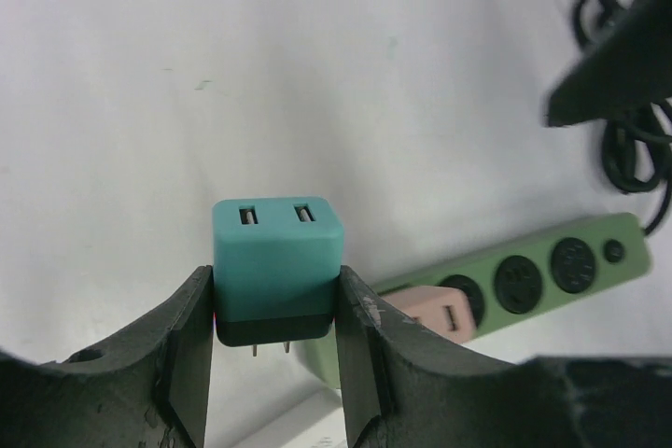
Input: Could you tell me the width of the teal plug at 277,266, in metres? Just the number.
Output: 0.039
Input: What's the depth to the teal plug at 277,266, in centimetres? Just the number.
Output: 12.2
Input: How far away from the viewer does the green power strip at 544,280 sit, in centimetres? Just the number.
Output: 25.7
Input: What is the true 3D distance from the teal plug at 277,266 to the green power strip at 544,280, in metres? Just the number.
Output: 0.218
